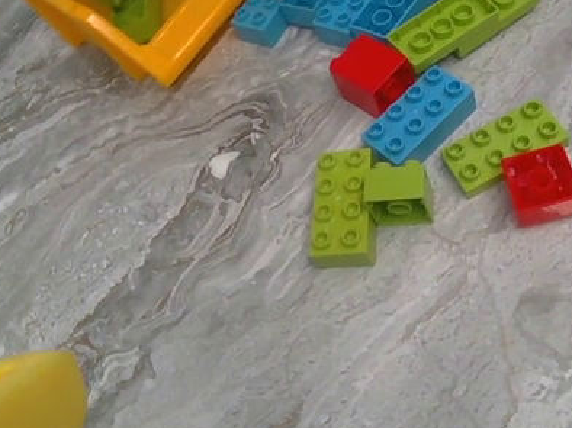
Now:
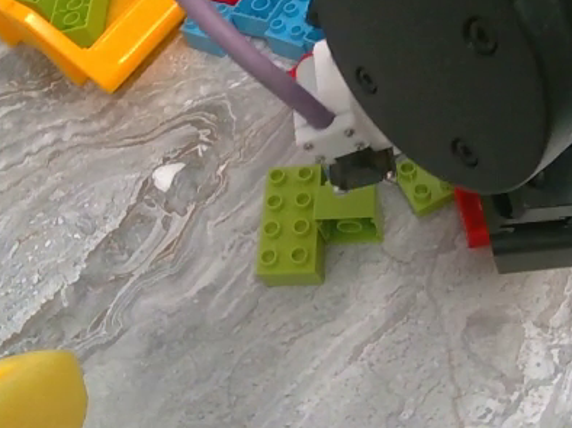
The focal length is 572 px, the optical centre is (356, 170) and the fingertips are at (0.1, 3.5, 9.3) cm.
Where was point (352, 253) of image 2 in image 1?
[403, 235]
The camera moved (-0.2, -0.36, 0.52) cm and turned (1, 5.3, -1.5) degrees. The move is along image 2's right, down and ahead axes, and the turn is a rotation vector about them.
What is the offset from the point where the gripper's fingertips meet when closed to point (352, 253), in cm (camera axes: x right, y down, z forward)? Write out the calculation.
Same point in image 1: (403, 235)
Lens distortion: small
Without the rotation = (403, 235) rotated by (-1, -5.3, 1.5) degrees = (348, 245)
Shift in y = 245 − 253 = -8 px, too small to triangulate
Depth by eye ≈ 30.7 cm
Right of the camera = (x − centre x) × depth / focal length = (352 − 356) × 30.7 / 572 = -0.2 cm
Down from the camera = (y − centre y) × depth / focal length = (253 − 170) × 30.7 / 572 = 4.5 cm
From the fingertips = (right, down, depth) − fingertips = (-0.2, 4.5, 30.7) − (0.1, 3.5, 9.3) = (-0.3, 1.0, 21.4) cm
If I closed now, would that point be between the fingertips? no
